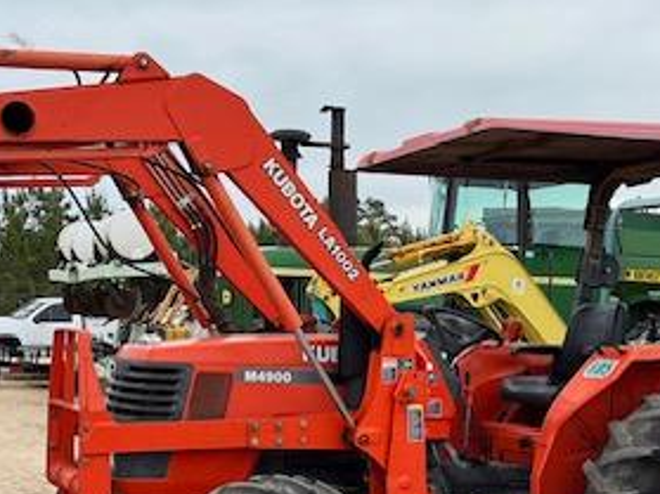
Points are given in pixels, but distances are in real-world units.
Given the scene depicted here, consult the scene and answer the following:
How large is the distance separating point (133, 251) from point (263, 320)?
40.4ft

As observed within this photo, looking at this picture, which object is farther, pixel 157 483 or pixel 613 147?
pixel 613 147

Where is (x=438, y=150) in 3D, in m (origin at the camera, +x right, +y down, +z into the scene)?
(0.54, -0.48, 6.28)

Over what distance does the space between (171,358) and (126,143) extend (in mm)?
950

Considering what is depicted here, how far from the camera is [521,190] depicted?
7.36 meters

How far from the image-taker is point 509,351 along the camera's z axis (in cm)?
642

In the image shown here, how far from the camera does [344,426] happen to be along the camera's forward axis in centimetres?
529

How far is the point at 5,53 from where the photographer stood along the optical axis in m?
4.76

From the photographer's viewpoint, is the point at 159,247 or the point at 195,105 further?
the point at 159,247

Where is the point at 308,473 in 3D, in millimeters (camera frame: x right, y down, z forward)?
(-94, 1010, 5496)

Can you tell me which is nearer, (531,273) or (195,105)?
(195,105)

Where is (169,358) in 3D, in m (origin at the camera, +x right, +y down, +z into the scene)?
(-0.69, 0.47, 5.26)

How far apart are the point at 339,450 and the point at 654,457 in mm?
1298

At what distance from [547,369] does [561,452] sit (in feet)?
3.24

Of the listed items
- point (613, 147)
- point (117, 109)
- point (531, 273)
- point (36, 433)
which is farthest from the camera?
point (36, 433)

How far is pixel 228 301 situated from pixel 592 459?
7.69m

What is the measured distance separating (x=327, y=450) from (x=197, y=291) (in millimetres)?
1224

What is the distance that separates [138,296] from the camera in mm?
20123

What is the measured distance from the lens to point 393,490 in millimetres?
5151

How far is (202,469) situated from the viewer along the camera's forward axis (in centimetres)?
519

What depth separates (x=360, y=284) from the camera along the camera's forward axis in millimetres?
5250

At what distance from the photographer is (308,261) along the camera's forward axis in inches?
201

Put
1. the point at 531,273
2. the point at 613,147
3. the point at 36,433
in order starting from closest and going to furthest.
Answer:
the point at 613,147, the point at 531,273, the point at 36,433
